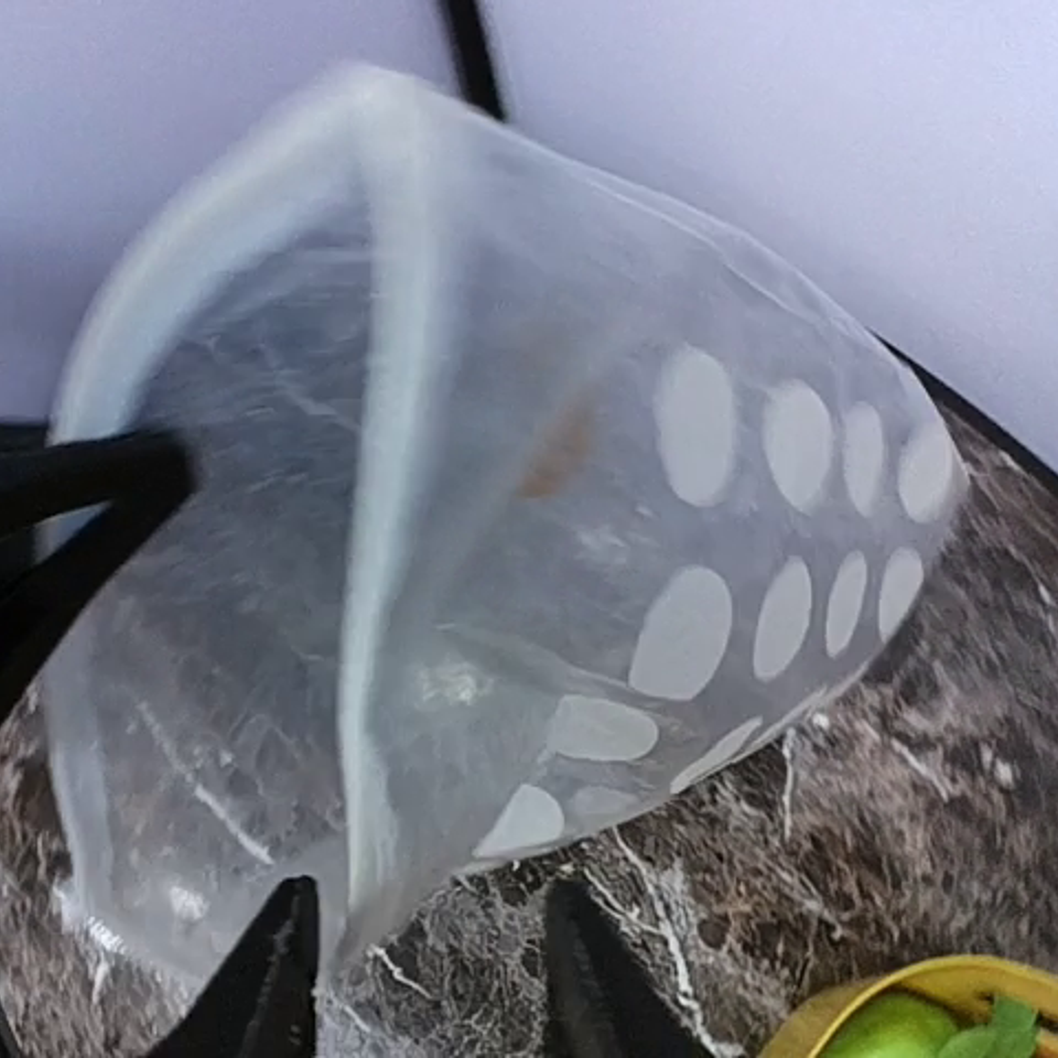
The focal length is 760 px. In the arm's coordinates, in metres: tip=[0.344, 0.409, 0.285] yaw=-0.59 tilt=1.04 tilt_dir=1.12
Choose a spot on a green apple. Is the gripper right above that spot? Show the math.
Green apple: at (898, 1026)
Where the gripper would land: (560, 947)
Offset right in the picture ≈ 0.135 m
Offset up in the picture ≈ -0.053 m
Picture right, in the arm's axes = (cos(yaw), sin(yaw)) = (cos(-0.59), sin(-0.59)) = (0.831, -0.556)
Picture up, in the arm's axes = (-sin(yaw), cos(yaw)) = (0.556, 0.831)
Move = offset right × picture right + offset up × picture up = 0.135 × (0.831, -0.556) + (-0.053) × (0.556, 0.831) = (0.083, -0.119) m
Goal = tip + move = (0.344, 0.409) + (0.083, -0.119) = (0.427, 0.290) m
Distance to move = √(0.083² + (-0.119)²) = 0.145 m
Lined up (within 0.02 m)? 0.145 ≥ 0.02, so no
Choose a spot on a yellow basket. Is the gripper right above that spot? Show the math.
Yellow basket: at (951, 975)
Where the gripper would land: (560, 947)
Offset right in the picture ≈ 0.148 m
Offset up in the picture ≈ -0.036 m
Picture right, in the arm's axes = (cos(yaw), sin(yaw)) = (cos(-0.59), sin(-0.59)) = (0.831, -0.556)
Picture up, in the arm's axes = (-sin(yaw), cos(yaw)) = (0.556, 0.831)
Move = offset right × picture right + offset up × picture up = 0.148 × (0.831, -0.556) + (-0.036) × (0.556, 0.831) = (0.103, -0.112) m
Goal = tip + move = (0.344, 0.409) + (0.103, -0.112) = (0.447, 0.297) m
Distance to move = √(0.103² + (-0.112)²) = 0.152 m
Lined up (within 0.02 m)? 0.152 ≥ 0.02, so no
